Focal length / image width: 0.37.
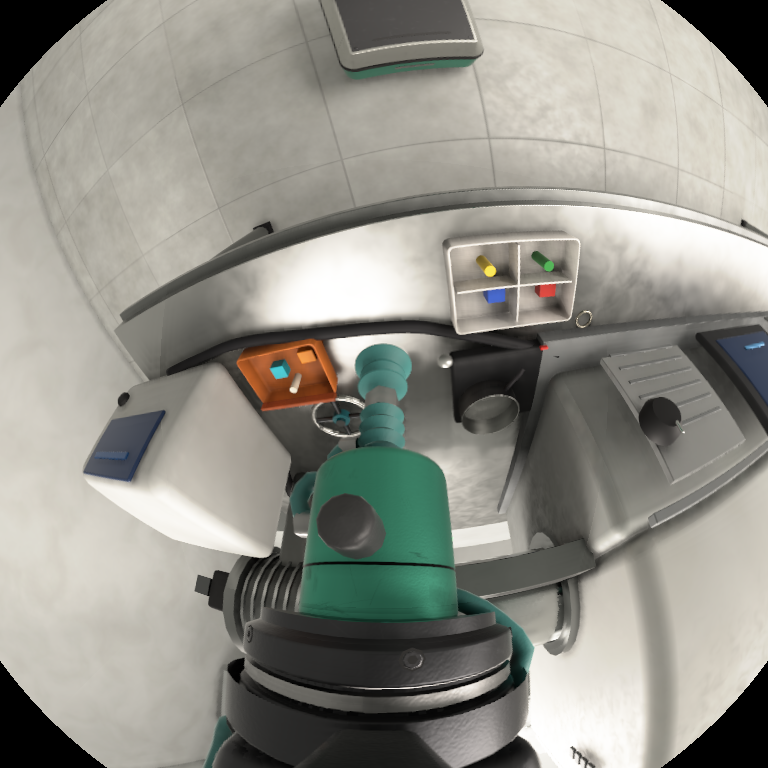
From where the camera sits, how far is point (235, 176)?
88.4cm

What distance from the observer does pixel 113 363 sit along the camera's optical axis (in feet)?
4.729

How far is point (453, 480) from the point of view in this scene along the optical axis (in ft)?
2.735

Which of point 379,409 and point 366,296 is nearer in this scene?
point 379,409

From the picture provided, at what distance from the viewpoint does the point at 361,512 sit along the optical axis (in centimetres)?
4.8

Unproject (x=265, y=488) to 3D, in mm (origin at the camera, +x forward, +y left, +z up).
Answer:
(564, 261, -231)

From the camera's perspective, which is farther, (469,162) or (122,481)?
(469,162)

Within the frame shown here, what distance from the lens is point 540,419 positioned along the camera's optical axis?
0.573 metres

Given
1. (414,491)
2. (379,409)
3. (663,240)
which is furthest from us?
(663,240)

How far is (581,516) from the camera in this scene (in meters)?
0.376

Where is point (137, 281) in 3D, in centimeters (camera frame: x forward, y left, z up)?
(117.0, 146.5, 60.9)

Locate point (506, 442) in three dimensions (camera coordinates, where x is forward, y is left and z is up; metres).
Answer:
(0.694, -0.323, -0.154)

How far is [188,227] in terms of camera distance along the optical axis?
101.5 cm

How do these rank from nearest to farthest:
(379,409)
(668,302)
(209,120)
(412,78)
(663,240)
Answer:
(379,409)
(663,240)
(668,302)
(412,78)
(209,120)

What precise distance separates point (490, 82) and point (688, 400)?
4.099ft

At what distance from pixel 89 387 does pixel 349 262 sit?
2.147 m

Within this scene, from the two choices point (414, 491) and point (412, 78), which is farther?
point (412, 78)

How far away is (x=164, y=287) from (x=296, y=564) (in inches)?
27.40

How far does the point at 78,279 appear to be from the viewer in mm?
1063

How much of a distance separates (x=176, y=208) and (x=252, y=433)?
125.4 centimetres

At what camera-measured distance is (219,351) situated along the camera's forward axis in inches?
18.51

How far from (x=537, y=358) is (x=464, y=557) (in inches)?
109.98

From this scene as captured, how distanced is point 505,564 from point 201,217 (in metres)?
1.636
